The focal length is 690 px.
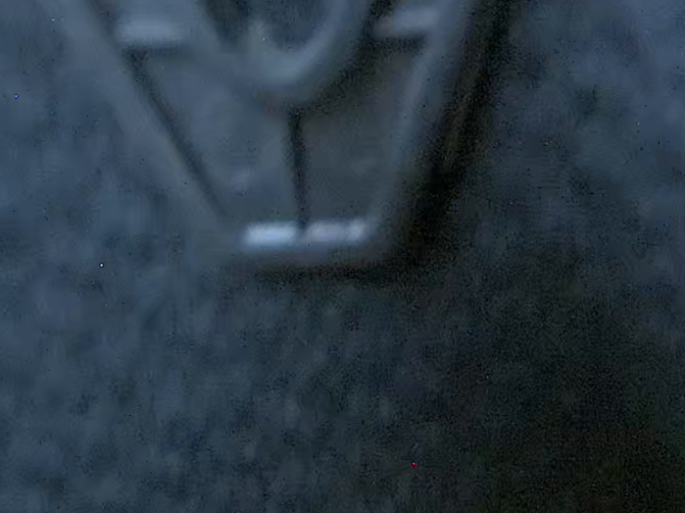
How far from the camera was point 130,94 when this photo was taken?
51mm

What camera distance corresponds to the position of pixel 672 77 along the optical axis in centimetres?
4.8

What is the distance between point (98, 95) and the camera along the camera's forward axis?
5.2 centimetres

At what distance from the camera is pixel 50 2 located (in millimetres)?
50

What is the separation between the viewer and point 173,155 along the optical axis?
5.2 cm
